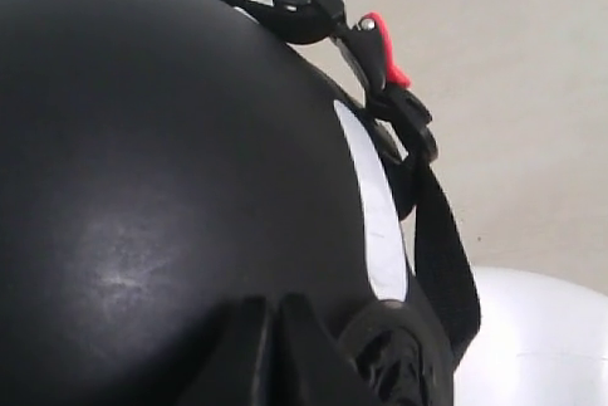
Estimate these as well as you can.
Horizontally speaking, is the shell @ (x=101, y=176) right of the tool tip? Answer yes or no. no
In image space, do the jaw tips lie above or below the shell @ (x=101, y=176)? below
